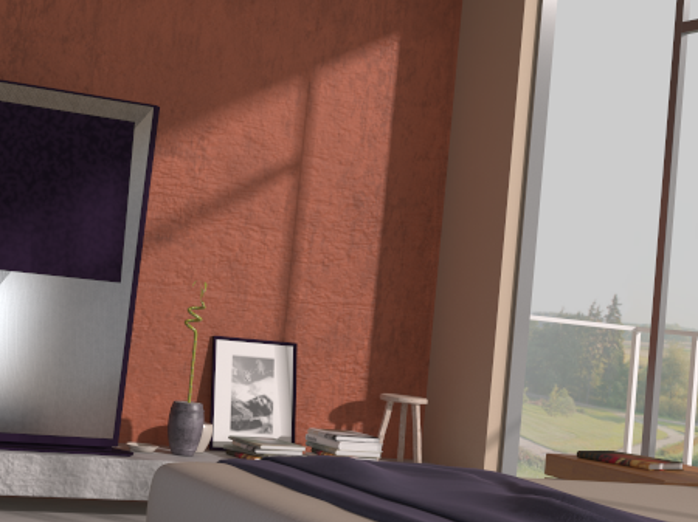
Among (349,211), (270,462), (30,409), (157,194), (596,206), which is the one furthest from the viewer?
(596,206)

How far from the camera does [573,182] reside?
2366 cm

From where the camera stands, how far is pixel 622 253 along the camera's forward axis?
23.5 meters

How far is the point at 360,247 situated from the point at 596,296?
1683 centimetres

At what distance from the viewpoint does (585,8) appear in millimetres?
23785

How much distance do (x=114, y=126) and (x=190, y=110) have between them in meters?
0.67

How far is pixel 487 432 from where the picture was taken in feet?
22.5

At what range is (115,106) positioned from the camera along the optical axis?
20.1ft

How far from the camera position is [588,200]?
77.4ft

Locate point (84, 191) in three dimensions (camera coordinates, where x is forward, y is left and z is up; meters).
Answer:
(6.02, 1.17, 0.31)

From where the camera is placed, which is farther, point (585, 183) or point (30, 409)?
point (585, 183)

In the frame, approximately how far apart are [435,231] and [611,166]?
1671cm

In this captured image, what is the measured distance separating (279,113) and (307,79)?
0.79 feet

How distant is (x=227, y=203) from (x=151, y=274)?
53 cm

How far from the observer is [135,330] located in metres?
6.59

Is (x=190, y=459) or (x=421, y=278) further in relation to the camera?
(x=421, y=278)

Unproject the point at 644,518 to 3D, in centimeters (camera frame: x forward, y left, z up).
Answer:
(327, -68, -59)

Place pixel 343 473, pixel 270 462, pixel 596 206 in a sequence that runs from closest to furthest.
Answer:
pixel 343 473 < pixel 270 462 < pixel 596 206

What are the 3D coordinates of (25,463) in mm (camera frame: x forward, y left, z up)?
(5749, 1359, -854)

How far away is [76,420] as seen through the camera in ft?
19.5

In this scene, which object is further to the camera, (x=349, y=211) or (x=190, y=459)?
(x=349, y=211)

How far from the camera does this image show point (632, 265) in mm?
23422

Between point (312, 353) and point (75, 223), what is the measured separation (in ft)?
5.24
